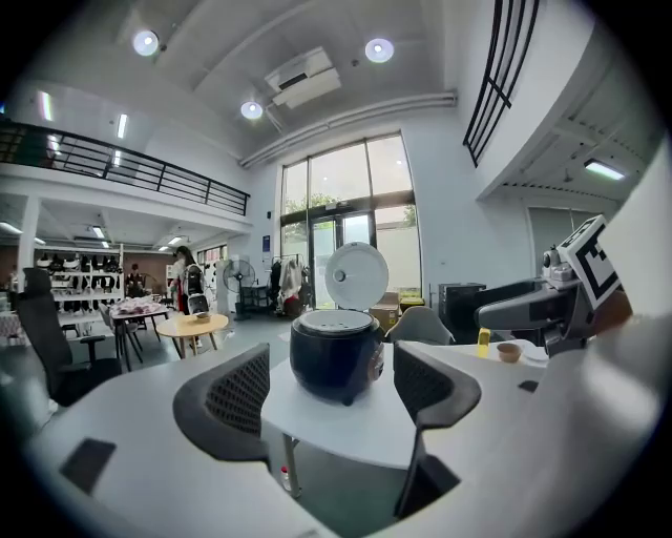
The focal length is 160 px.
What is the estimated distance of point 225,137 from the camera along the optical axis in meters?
3.847

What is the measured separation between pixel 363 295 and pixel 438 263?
3.091m

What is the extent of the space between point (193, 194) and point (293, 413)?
5.514 metres

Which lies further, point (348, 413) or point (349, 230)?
point (349, 230)

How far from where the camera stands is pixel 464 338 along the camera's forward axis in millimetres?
1907

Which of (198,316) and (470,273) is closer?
(198,316)

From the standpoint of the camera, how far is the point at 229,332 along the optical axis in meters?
2.967

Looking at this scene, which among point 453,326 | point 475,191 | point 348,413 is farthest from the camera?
point 475,191

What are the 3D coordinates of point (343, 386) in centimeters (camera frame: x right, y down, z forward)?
(2.5, 30.6, 35.5)

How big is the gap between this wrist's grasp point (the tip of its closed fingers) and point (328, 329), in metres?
0.307

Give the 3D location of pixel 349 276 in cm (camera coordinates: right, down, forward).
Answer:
(6.5, 4.1, 67.7)

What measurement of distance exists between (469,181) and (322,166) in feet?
13.151

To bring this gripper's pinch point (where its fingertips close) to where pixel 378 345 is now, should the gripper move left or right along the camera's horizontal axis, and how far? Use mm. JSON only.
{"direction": "right", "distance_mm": 120}

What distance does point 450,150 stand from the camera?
274.7cm

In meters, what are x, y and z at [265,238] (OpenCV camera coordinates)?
(-2.200, -0.936, 4.840)

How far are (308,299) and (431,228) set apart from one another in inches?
132.58

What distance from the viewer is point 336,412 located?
0.351 meters

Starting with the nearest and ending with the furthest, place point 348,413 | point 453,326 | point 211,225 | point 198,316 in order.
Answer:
1. point 348,413
2. point 198,316
3. point 453,326
4. point 211,225

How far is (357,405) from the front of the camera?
37.8 centimetres

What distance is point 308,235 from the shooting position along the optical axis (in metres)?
4.509

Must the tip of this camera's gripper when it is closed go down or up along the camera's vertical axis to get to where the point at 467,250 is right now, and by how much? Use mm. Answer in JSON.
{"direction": "up", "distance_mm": 392}

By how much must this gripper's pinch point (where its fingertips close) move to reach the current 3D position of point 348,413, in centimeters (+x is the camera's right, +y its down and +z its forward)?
(3.1, 34.7, 23.7)

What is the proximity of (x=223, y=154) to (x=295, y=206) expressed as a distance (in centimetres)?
322.1

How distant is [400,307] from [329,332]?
115.51 inches

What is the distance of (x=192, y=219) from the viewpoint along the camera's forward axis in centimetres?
335.8

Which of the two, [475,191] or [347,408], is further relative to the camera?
[475,191]

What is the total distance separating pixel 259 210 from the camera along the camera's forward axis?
497.7 centimetres
